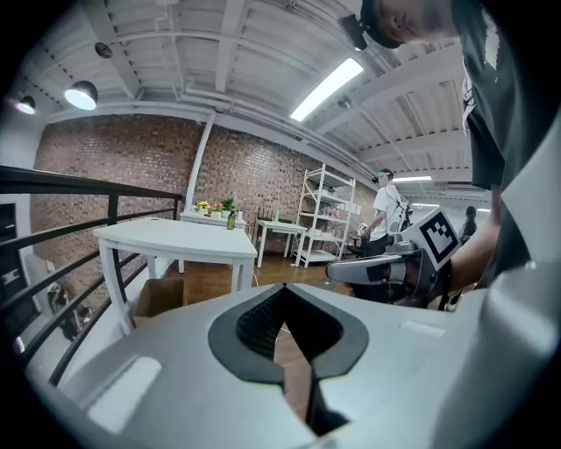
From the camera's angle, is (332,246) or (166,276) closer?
(166,276)

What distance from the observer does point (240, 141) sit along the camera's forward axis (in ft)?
6.055

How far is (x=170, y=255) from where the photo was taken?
41.4 centimetres

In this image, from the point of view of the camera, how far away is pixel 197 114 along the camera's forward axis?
1454 mm

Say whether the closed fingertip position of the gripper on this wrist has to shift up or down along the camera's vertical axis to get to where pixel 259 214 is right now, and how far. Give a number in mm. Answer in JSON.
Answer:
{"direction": "up", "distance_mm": 216}

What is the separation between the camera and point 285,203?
234.6 cm

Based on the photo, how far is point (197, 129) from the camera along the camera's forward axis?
5.030ft

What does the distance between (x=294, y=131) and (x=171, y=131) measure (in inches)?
75.13

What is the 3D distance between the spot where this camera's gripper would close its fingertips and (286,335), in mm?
1029

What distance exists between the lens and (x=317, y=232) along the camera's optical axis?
2.258 m

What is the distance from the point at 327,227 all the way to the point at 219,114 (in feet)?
9.345

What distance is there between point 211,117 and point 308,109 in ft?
4.523

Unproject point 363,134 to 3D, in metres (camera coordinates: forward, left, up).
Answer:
(2.003, -1.555, 1.711)

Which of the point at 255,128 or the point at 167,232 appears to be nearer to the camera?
the point at 167,232

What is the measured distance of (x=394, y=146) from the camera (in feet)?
5.998

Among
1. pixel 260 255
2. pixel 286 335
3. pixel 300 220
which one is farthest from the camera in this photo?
pixel 300 220

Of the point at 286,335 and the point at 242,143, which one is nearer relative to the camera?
the point at 286,335

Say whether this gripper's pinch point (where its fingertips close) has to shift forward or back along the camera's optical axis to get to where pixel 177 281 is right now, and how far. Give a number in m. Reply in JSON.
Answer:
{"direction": "forward", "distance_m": 0.673}

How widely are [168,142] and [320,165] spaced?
270.2cm

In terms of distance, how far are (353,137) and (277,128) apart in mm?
1509

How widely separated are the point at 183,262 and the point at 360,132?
11.611ft

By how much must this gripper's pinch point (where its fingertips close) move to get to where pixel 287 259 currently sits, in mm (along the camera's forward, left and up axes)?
(2093, -97, -543)

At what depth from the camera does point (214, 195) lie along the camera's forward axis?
1.836 meters

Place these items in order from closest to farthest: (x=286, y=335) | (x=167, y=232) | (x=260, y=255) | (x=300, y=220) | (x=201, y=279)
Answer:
(x=167, y=232)
(x=286, y=335)
(x=201, y=279)
(x=260, y=255)
(x=300, y=220)

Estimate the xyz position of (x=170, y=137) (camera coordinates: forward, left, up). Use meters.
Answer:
(1.382, 1.626, 1.274)

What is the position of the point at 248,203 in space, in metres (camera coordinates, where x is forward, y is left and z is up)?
(2.072, 0.534, 0.340)

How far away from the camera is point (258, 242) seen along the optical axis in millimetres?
2196
